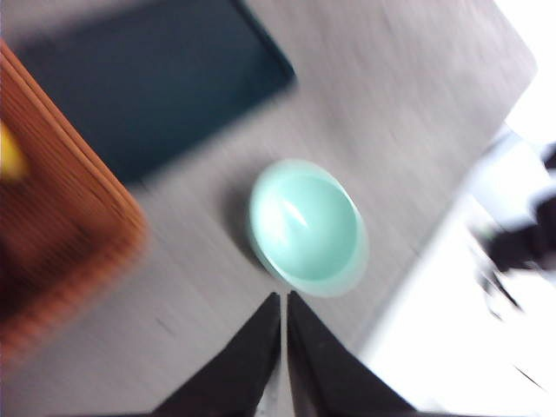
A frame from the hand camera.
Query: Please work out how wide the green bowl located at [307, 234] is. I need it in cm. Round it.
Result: approximately 12 cm
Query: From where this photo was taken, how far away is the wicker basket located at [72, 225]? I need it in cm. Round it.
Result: approximately 33 cm
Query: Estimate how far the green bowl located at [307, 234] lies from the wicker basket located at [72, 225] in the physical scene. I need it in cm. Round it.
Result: approximately 23 cm
